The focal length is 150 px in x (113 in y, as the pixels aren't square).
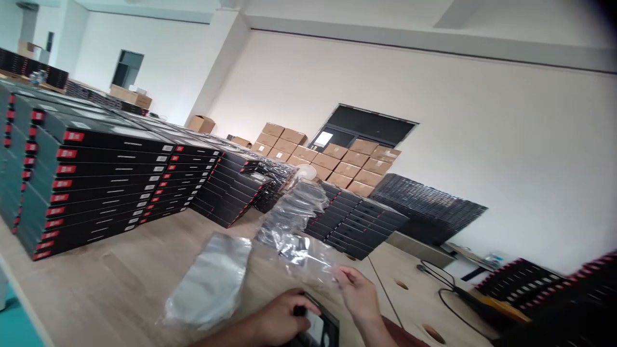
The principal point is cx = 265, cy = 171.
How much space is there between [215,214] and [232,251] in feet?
0.597

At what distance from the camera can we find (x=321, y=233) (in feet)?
2.489

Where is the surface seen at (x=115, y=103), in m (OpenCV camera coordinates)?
(-1.222, -0.732, 1.250)

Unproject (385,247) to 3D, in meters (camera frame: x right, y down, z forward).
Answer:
(0.766, 0.651, 0.984)

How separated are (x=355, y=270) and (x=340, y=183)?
2055 millimetres

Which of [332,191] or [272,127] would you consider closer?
[332,191]

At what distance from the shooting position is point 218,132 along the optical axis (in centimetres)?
348.0

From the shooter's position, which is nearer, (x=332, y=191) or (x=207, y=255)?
(x=207, y=255)

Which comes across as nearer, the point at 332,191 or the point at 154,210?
the point at 154,210

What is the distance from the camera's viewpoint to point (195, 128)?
3.309 meters

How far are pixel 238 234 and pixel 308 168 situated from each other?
178.3 centimetres

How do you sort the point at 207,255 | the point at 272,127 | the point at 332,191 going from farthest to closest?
the point at 272,127, the point at 332,191, the point at 207,255

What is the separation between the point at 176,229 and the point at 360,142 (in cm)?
233.8

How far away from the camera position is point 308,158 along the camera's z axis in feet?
7.821

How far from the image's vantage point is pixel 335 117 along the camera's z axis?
8.350 ft

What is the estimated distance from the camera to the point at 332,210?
719 millimetres

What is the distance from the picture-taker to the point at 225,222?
577 millimetres

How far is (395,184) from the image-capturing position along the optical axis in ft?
7.318

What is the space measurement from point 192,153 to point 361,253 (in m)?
0.910

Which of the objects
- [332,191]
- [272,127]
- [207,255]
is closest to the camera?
[207,255]

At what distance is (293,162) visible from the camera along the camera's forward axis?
2439 mm

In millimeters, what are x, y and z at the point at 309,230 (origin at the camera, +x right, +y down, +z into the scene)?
(220, 394, 772)

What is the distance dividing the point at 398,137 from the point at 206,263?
120.19 inches
